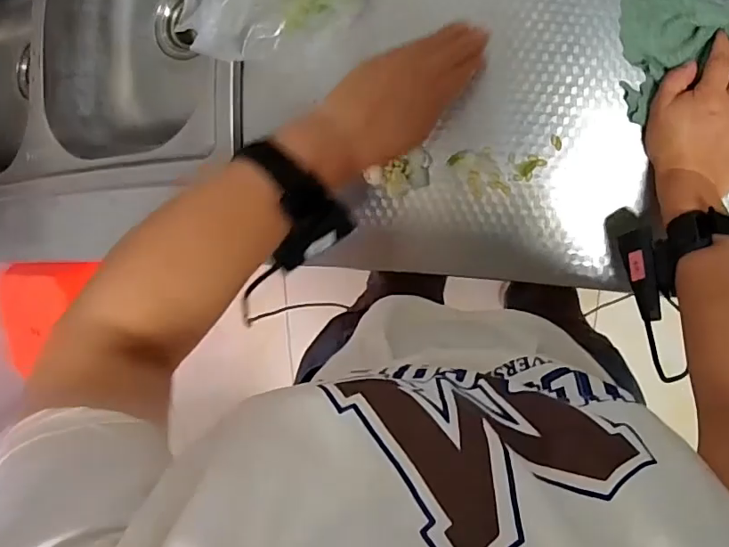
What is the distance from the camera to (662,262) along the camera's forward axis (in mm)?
366

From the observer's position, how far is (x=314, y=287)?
1.351 metres

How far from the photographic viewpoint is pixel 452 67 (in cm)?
41.8

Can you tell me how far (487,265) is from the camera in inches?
23.36

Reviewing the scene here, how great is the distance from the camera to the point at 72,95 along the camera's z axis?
1.901 ft

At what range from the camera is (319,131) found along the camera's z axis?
14.90 inches

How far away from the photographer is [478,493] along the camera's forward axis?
20.1 cm

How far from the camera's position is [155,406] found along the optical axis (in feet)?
1.008

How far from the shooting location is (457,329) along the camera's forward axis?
438mm
